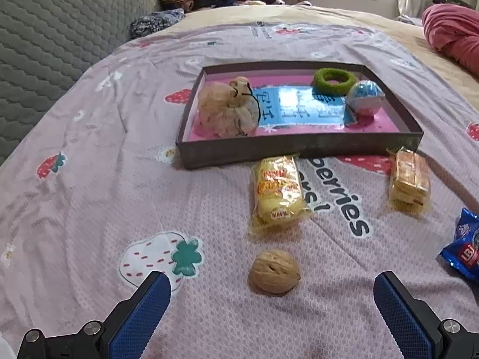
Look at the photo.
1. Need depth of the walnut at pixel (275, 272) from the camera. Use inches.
6.8
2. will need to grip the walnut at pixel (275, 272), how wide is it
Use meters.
0.037
